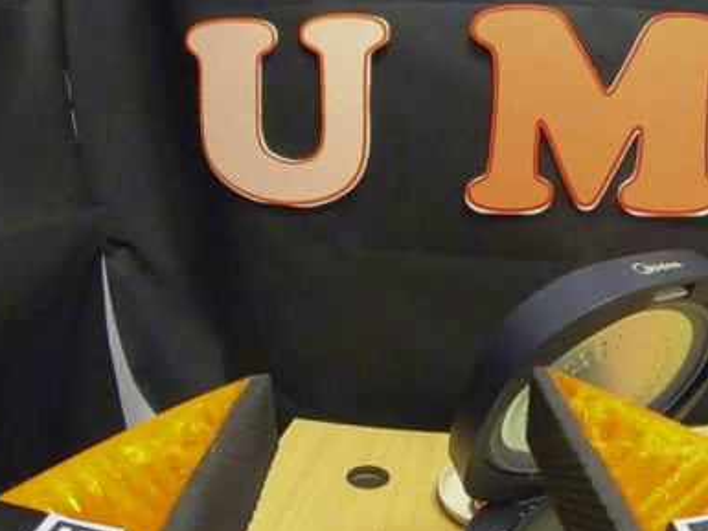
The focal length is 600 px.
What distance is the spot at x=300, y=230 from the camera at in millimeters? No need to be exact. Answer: 896
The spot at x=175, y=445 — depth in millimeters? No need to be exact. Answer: 124
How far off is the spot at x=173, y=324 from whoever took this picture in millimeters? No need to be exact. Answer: 1078
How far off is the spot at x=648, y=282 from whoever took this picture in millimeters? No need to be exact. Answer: 327
